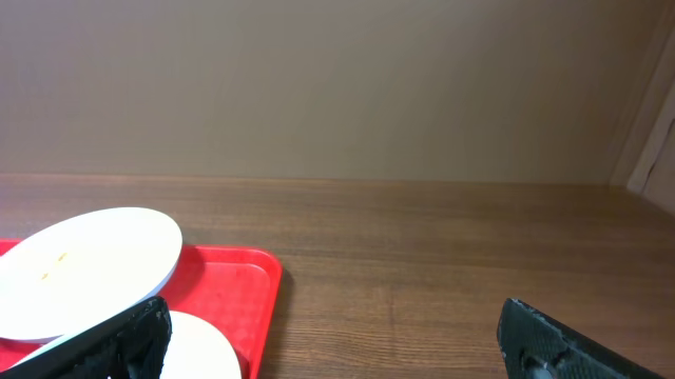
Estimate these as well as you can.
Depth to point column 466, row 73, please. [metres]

0.521

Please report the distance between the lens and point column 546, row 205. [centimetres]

52.1

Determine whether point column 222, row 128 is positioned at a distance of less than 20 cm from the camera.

No.

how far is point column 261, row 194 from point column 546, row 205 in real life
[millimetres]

441

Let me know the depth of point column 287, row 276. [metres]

0.373

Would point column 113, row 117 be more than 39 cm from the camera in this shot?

Yes.

